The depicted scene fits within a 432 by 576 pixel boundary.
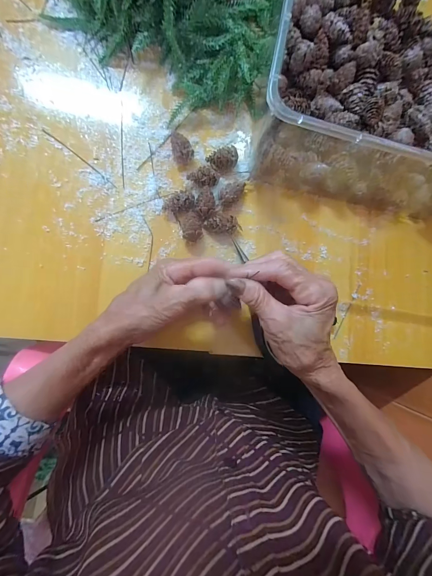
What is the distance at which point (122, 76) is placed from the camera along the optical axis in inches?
12.85

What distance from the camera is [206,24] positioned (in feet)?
0.977

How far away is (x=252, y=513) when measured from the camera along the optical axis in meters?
0.221

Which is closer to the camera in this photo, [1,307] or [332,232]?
[1,307]

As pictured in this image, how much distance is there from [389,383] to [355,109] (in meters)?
0.408

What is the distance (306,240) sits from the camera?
34.2 cm

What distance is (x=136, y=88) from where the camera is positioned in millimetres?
327

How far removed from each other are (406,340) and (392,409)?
0.142 meters

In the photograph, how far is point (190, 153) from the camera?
311mm

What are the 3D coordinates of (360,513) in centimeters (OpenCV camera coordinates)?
(19.6, 30.6, 38.3)

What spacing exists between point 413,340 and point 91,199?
16.60 inches

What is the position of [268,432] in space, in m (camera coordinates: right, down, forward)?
(0.074, 0.203, 0.395)

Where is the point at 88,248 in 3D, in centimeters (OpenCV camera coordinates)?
(-13.8, -4.3, 30.6)

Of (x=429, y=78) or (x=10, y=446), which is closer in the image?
(x=10, y=446)

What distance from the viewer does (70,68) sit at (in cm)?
31.8

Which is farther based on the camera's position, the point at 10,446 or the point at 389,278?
the point at 389,278

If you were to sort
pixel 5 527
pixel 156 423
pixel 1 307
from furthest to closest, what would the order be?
1. pixel 156 423
2. pixel 1 307
3. pixel 5 527

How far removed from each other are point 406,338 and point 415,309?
3.9 cm

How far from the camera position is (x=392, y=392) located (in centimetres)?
46.3

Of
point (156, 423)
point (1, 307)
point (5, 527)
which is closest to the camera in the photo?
point (5, 527)

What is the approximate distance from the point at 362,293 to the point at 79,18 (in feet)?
1.504

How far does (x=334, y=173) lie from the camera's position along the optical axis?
318mm

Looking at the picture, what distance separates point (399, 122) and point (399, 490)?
1.327 feet
